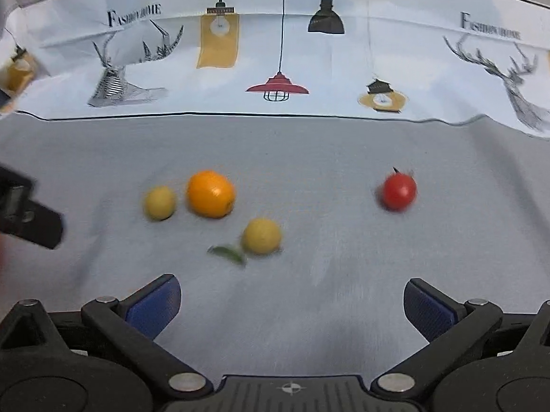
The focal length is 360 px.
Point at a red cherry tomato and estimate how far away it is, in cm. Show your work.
Pixel: (398, 190)
Opposite edges: (390, 211), (407, 174)
Size in the image = sqrt((407 - 390)^2 + (211 - 174)^2) = 41 px
Physical size: about 3.5 cm
Distance = focal length * physical size / size in the image = 360 * 3.5 / 41 = 30.7 cm
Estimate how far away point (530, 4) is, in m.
0.481
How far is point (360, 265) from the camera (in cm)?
24.8
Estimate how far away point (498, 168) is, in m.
0.331
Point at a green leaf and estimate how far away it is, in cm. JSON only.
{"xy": [228, 254], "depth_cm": 25.5}
